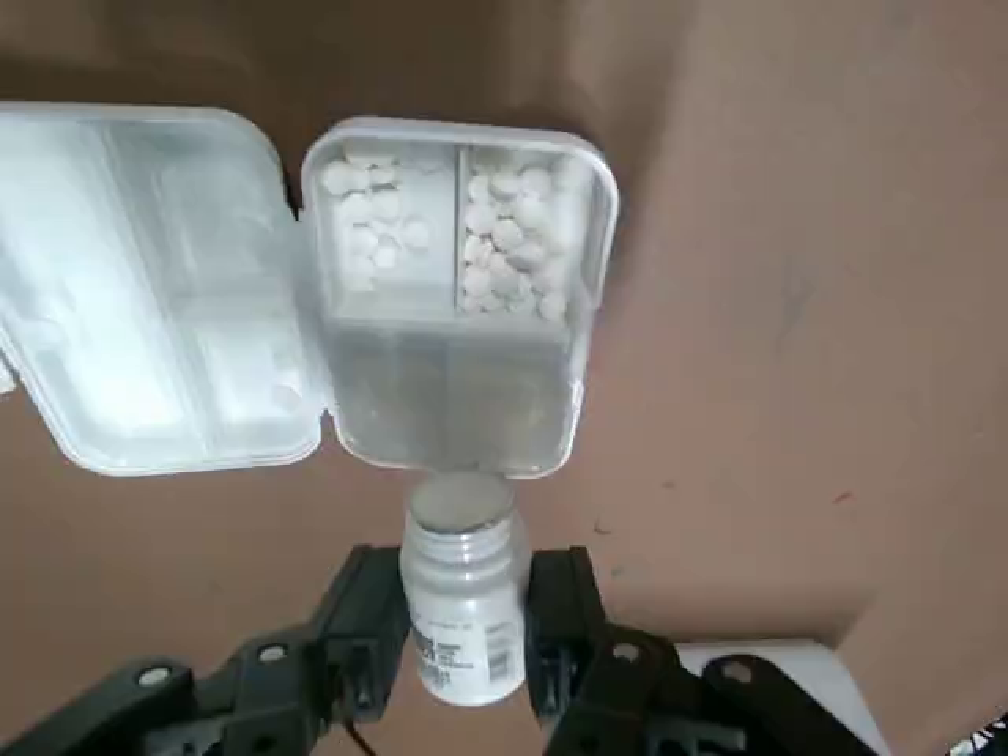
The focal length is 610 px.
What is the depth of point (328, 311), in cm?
16.6
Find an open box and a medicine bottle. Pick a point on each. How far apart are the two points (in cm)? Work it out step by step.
Open box: at (449, 400), depth ≈ 18.4 cm
Medicine bottle: at (460, 591), depth ≈ 12.1 cm
Offset in the image plane ≈ 3.7 cm
Depth offset = 18.4 − 12.1 = 6.3 cm
Total distance = √(offset in the image plane² + depth offset²) = √(3.7² + 6.3²) = 7.3 cm
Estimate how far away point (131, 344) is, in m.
0.167
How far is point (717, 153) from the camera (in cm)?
15.8
